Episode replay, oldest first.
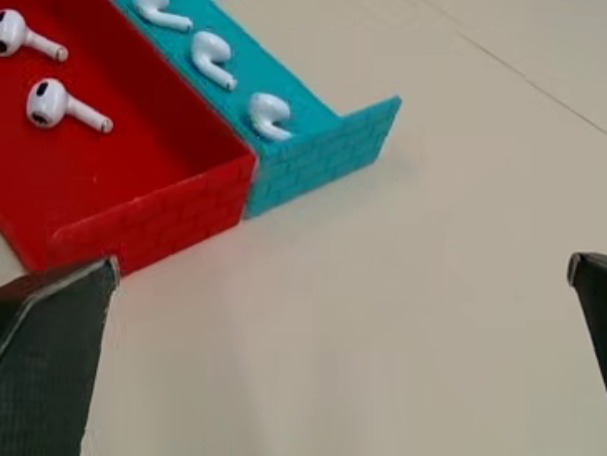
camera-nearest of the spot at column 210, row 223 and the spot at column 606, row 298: the spot at column 606, row 298
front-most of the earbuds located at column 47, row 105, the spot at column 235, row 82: the earbuds located at column 47, row 105
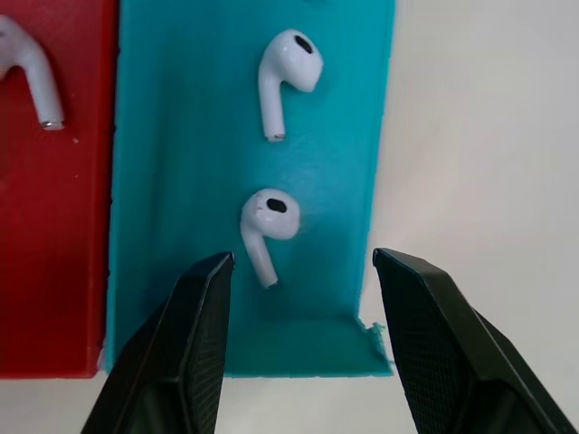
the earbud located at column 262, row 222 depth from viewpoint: 11.6 centimetres
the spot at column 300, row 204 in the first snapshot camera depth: 27.4 centimetres
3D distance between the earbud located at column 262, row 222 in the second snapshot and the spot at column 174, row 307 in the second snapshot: 5.3 centimetres
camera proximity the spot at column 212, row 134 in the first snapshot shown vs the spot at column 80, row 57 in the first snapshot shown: the spot at column 212, row 134 in the first snapshot shown
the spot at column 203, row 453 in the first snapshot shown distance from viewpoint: 19.6 centimetres
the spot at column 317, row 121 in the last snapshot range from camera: 12.5 centimetres
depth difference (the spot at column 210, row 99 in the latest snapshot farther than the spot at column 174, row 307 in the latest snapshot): 5.0 centimetres
